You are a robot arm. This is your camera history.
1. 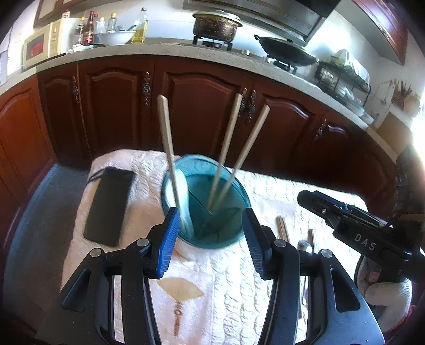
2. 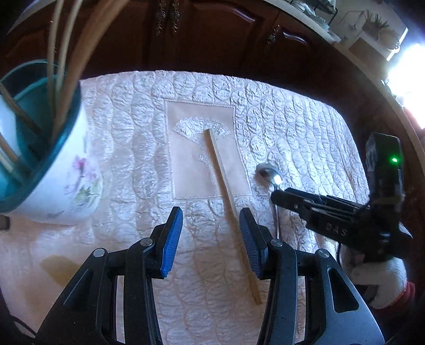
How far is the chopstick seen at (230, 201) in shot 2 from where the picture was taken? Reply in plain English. The chopstick seen at (230, 201) in shot 2 lies at roughly 18.9 centimeters from the camera.
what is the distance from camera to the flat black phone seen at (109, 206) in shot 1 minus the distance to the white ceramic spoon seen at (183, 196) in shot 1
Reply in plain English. The depth of the flat black phone seen at (109, 206) in shot 1 exceeds that of the white ceramic spoon seen at (183, 196) in shot 1 by 4.6 centimeters.
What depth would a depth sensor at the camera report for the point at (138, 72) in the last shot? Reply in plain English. The point at (138, 72) in the last shot is at a depth of 18.0 centimeters.
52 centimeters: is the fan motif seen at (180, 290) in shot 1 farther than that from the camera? nope
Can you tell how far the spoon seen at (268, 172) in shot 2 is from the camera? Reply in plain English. The photo places the spoon seen at (268, 172) in shot 2 at a depth of 22.4 centimeters.
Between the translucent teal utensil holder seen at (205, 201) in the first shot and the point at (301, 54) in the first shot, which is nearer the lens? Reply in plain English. Comparing how far the point at (301, 54) in the first shot and the translucent teal utensil holder seen at (205, 201) in the first shot are from the camera, the nearer is the translucent teal utensil holder seen at (205, 201) in the first shot.
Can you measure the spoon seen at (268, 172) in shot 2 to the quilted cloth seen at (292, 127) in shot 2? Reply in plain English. Taking depth into account, the spoon seen at (268, 172) in shot 2 and the quilted cloth seen at (292, 127) in shot 2 are 11.9 centimeters apart.
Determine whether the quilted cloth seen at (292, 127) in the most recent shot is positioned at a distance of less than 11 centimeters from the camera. nope
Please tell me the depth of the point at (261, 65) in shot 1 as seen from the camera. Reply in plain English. Along the camera's viewing axis, the point at (261, 65) in shot 1 is 49.5 centimeters out.
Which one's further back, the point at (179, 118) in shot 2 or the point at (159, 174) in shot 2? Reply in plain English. Given the point at (179, 118) in shot 2 and the point at (159, 174) in shot 2, the farther one from the lens is the point at (179, 118) in shot 2.
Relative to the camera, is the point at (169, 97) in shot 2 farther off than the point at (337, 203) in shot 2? yep
